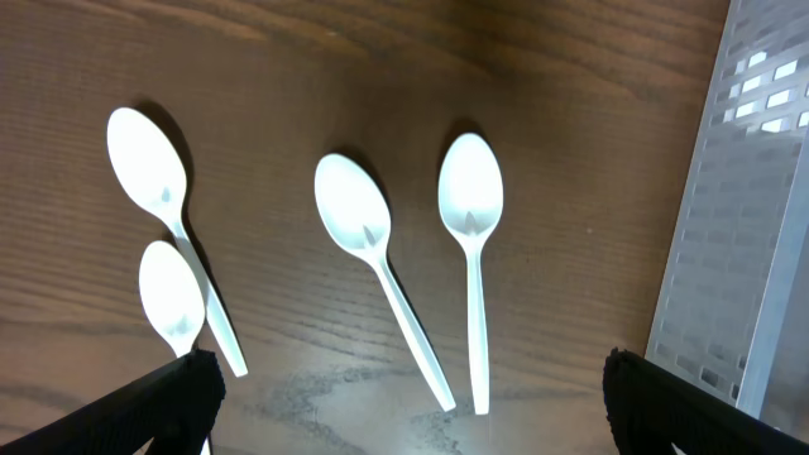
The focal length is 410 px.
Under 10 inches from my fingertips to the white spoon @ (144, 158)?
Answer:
yep
